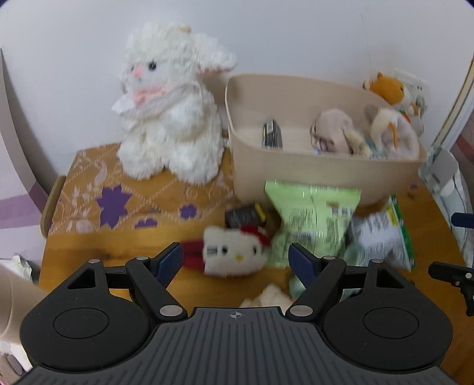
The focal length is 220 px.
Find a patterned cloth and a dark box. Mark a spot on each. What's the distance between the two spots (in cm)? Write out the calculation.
Patterned cloth: pixel (112, 201), depth: about 29.8 cm
Dark box: pixel (272, 134), depth: about 35.6 cm
Difference across the image: about 27.0 cm
Depth difference = 35.6 - 29.8 = 5.8 cm
Distance = sqrt(difference across the image^2 + depth difference^2) = sqrt(27.0^2 + 5.8^2) = 27.6 cm
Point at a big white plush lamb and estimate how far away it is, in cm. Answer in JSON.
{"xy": [169, 103], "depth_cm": 23.2}
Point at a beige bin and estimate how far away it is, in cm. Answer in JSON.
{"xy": [296, 165], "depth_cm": 20.7}
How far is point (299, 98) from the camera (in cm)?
34.3
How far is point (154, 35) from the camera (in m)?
0.199
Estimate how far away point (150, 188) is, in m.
0.316
